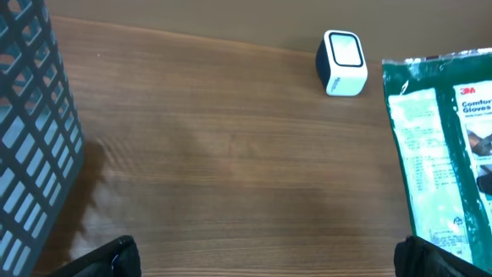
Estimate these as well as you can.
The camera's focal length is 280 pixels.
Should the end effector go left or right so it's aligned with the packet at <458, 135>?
right
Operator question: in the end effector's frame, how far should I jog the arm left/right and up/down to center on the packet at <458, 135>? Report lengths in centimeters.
right 20.1cm; down 4.0cm
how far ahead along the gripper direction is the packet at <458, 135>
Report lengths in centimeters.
around 20.1cm
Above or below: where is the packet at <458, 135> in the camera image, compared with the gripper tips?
above
